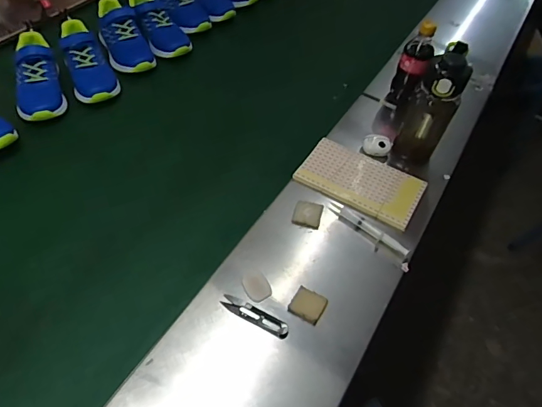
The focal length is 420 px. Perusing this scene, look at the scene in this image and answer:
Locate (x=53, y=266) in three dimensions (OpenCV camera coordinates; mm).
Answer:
(-348, 101, 660)

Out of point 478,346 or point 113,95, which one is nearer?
point 113,95

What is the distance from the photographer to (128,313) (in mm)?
586

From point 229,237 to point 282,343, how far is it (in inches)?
8.67

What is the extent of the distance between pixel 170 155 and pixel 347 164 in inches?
12.85

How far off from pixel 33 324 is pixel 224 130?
43.8 cm

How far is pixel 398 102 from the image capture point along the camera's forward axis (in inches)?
36.53

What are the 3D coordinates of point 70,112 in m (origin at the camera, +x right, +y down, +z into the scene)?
(-0.419, -0.189, 0.873)

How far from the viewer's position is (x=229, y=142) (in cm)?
76.0

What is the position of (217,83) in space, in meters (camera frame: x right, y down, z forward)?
(-0.126, -0.282, 0.997)

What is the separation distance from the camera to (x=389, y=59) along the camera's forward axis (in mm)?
1019

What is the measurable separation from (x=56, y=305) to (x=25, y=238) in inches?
6.69

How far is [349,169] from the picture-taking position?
2.552 feet

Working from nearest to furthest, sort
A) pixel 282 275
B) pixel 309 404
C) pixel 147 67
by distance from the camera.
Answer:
pixel 309 404
pixel 282 275
pixel 147 67

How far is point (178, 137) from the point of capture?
30.48 inches

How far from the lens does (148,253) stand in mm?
686

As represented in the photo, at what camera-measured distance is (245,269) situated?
2.064 ft

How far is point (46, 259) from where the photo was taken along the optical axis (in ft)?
2.223

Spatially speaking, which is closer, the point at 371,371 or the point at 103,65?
the point at 103,65

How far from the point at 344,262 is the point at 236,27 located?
77.5cm

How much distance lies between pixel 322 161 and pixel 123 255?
0.389 m

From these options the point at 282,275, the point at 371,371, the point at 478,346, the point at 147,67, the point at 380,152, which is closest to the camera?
the point at 282,275

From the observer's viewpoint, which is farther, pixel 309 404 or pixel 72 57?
pixel 72 57
